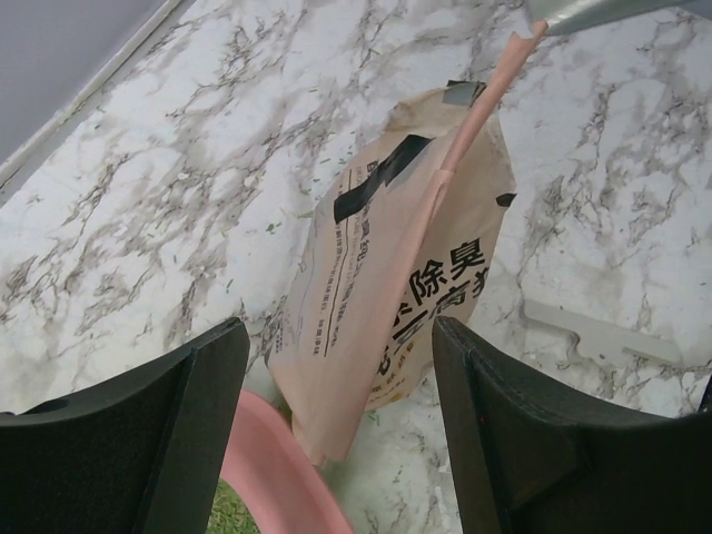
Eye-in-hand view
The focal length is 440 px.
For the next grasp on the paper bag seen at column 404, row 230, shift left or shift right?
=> Right
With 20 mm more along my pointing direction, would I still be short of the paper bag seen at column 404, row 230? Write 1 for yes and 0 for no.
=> 1
